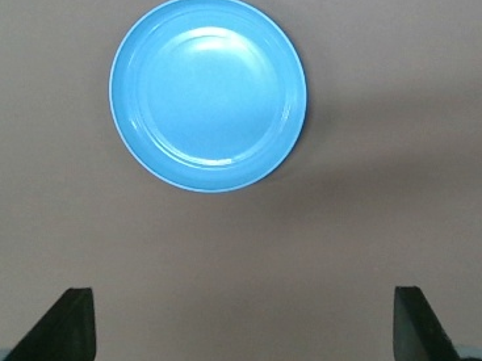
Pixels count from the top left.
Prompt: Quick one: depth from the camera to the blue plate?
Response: 522 mm

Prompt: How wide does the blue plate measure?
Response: 200 mm

